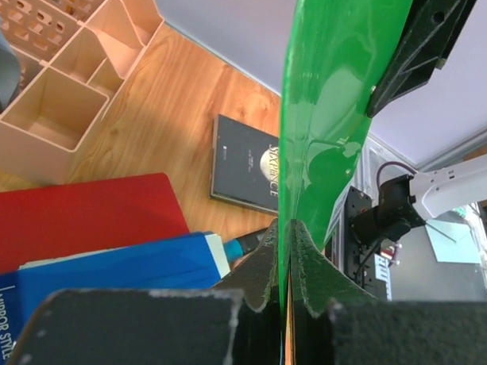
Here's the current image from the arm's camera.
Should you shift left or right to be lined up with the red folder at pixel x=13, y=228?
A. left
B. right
A
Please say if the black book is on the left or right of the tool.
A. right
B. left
B
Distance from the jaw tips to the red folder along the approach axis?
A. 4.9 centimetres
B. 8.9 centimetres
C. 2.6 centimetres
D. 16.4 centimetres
B
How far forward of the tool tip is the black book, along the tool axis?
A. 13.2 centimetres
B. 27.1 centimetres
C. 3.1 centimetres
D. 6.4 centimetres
B
